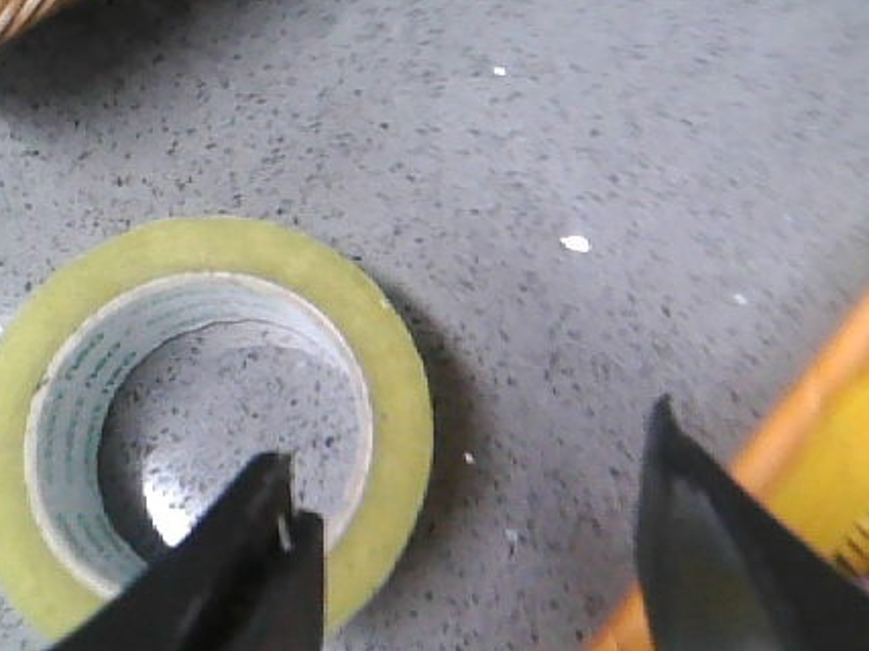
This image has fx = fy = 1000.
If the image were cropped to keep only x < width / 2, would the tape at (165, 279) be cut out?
no

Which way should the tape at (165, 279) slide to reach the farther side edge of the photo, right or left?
right

